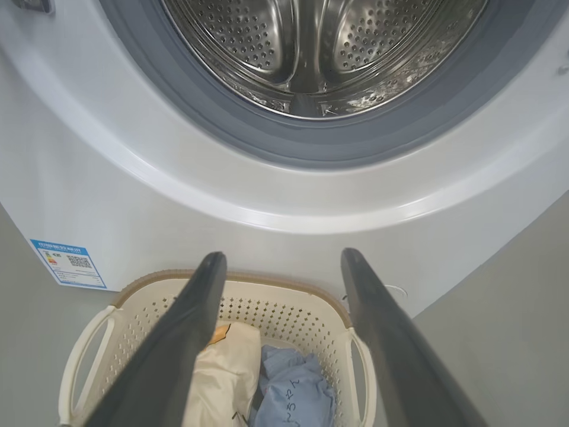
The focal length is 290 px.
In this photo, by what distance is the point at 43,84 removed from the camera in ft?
0.708

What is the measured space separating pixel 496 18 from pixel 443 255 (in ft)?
0.874

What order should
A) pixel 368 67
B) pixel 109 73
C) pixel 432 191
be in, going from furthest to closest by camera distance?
pixel 368 67 > pixel 432 191 > pixel 109 73

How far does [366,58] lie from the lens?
0.501 m

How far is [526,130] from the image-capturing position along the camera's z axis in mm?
257

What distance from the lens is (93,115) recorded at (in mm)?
242

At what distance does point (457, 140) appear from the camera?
27.3cm

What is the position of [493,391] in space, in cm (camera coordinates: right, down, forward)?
(34.4, 29.5, 47.0)

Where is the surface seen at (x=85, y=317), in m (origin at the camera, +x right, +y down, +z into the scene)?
(-0.281, 0.147, 0.417)

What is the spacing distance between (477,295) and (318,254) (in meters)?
0.445

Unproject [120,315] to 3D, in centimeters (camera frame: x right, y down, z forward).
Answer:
(-17.8, 11.2, 32.3)

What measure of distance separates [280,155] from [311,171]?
0.037 metres

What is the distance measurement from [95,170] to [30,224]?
13.3cm

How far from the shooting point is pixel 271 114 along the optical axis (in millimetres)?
284

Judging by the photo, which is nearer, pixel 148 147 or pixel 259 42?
pixel 148 147

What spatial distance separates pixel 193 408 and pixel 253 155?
26.6 centimetres

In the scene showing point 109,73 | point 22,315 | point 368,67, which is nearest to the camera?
point 109,73

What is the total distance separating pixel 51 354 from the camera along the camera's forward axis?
1.242 feet

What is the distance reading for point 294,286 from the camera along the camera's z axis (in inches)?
15.25

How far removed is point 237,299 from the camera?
15.70 inches

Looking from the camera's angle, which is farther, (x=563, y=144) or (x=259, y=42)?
(x=259, y=42)

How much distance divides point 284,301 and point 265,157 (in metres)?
0.211

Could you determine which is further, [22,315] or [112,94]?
[22,315]
